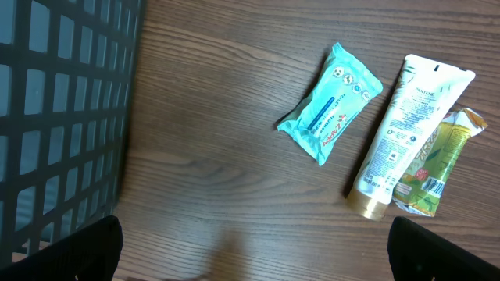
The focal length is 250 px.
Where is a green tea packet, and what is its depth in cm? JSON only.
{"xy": [433, 159], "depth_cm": 30.1}
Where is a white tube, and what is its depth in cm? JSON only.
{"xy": [402, 126], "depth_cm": 30.7}
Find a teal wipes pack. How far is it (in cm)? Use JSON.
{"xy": [330, 102], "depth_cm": 30.5}
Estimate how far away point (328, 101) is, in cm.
30.5
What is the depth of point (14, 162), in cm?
14.3
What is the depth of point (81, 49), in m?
0.187
